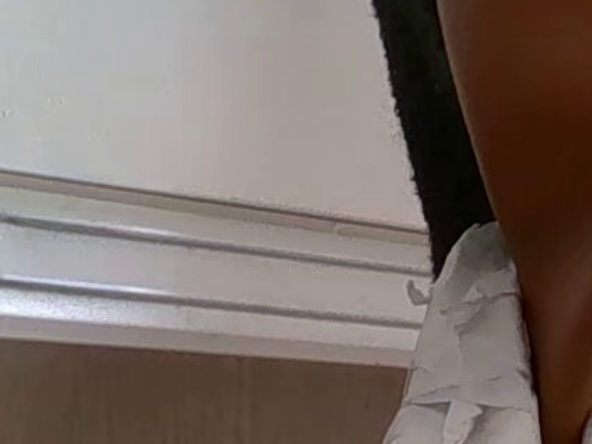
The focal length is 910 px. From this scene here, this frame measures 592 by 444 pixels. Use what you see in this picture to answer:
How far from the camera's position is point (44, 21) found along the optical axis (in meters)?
0.599

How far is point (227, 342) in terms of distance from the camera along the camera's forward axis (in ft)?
1.994

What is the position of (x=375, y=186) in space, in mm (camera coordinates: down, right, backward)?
(-24, 59, -653)

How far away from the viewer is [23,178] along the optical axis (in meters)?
0.583

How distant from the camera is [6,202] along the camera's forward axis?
0.579 metres

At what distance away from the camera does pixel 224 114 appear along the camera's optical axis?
0.627m

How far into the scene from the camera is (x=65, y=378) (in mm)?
707

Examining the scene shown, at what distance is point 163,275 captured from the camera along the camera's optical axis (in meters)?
0.601

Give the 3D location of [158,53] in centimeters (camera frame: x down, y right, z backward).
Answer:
(-10.5, -8.3, -61.8)

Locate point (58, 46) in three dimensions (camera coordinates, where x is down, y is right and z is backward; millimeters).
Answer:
(-104, -140, -600)

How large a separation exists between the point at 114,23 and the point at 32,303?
0.181 metres

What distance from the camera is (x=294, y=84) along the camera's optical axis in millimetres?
644

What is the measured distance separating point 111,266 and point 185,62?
0.141m

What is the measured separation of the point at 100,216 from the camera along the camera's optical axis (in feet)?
1.948
